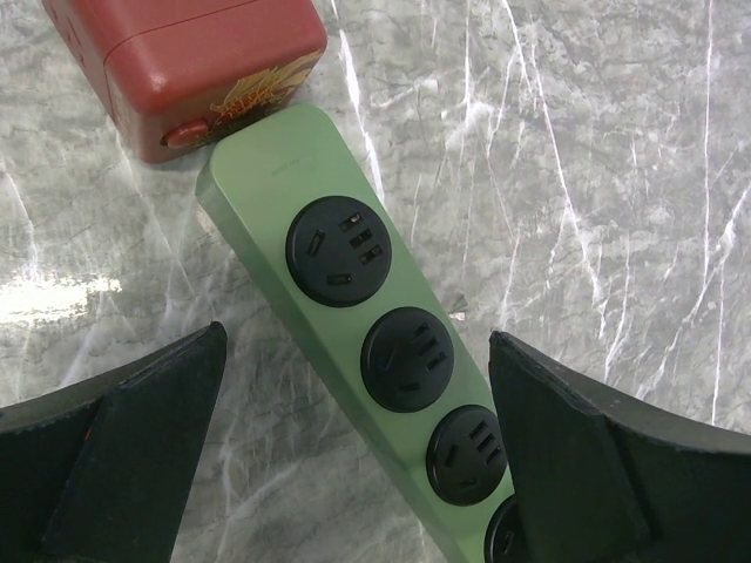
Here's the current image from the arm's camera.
Along the image's vertical axis, the red box @ (183, 73) is displaced from the green power strip in this direction: up.
In the image, the sideways direction away from the green power strip for the gripper is right.
Compared with the red box @ (183, 73), the jaws are further to the right in the image.
